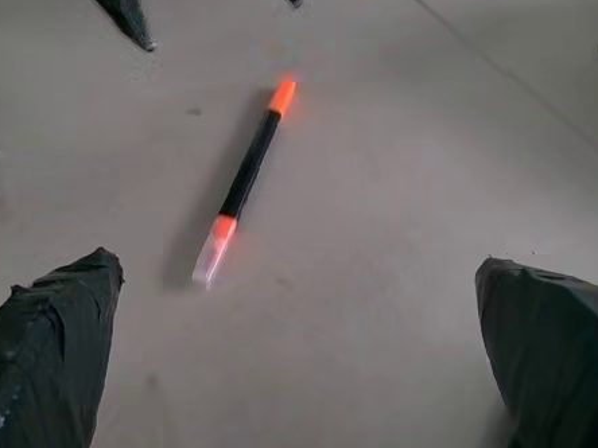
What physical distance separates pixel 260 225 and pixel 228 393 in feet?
0.27

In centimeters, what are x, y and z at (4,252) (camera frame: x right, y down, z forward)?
(-12.8, 1.2, 21.9)

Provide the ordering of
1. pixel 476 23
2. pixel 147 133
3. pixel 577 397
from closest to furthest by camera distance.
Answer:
pixel 577 397, pixel 147 133, pixel 476 23

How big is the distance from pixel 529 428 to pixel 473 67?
308 mm

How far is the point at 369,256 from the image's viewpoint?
9.81 inches

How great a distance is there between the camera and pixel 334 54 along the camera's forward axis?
13.38 inches

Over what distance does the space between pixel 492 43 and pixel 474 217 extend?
0.16 meters

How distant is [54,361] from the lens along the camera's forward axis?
0.218 feet

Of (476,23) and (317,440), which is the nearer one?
(317,440)

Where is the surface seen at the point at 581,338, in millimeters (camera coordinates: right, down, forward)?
(38, 15, 74)

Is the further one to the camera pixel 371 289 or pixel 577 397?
pixel 371 289

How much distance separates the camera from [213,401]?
196 millimetres

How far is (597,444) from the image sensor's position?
0.07m

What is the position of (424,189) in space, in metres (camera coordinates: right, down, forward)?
(0.064, -0.018, 0.280)

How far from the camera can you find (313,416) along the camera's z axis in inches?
7.84

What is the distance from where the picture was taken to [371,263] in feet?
0.81

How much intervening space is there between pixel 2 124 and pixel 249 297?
0.16 metres

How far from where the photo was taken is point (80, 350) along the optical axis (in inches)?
2.95

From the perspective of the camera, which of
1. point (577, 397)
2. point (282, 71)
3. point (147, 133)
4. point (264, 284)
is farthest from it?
point (282, 71)

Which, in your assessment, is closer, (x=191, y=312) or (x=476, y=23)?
(x=191, y=312)

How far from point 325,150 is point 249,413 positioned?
0.15m

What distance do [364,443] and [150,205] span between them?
0.459ft

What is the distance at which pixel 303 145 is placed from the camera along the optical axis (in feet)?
0.94
